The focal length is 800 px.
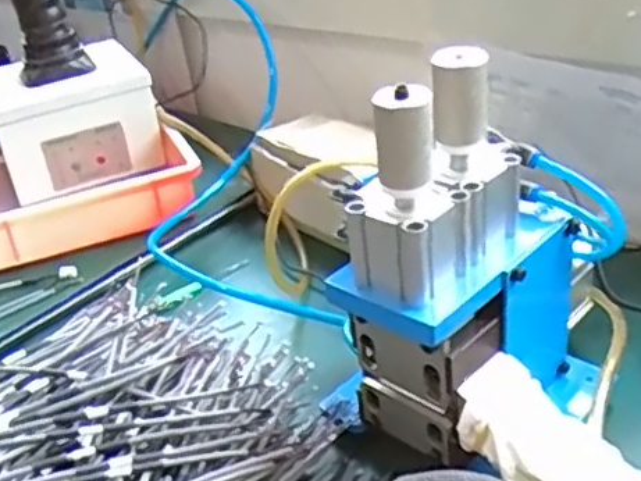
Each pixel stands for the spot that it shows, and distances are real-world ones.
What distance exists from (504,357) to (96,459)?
0.845 ft

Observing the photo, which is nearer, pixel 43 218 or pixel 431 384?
pixel 431 384

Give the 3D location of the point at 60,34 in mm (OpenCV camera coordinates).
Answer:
(-284, -225, 863)

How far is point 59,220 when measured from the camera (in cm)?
76.9

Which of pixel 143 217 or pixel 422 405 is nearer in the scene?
pixel 422 405

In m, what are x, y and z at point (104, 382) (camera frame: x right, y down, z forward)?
(-0.141, 0.093, 0.520)

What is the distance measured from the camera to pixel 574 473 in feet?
1.662

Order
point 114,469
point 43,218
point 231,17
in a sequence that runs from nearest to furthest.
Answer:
point 114,469
point 43,218
point 231,17

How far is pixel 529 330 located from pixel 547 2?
0.307m

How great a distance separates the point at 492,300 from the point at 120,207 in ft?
1.429

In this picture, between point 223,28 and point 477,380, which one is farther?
point 223,28

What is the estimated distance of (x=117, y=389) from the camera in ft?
1.692

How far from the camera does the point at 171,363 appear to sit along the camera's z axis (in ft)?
1.811

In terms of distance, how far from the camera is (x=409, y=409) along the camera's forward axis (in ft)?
1.705

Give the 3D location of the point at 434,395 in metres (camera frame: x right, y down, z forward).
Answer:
(0.069, 0.094, 0.491)

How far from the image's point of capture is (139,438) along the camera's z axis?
0.504m

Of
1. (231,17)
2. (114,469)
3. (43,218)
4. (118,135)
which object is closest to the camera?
(114,469)

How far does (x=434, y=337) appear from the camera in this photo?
0.438 m

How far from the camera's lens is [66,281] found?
0.745 m

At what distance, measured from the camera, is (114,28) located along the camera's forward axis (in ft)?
3.418

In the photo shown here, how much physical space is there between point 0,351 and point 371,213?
1.231 ft

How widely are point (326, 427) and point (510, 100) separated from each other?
1.201ft

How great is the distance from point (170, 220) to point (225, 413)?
0.993ft
